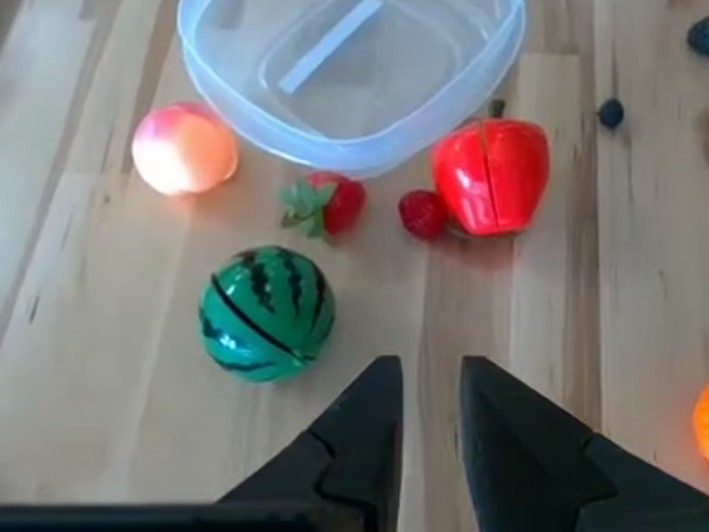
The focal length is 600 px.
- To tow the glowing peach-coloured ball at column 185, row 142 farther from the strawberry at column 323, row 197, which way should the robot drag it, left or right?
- Left
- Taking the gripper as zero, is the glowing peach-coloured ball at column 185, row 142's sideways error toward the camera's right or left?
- Left
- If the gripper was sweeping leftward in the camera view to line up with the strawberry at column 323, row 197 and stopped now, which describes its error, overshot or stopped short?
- Stopped short
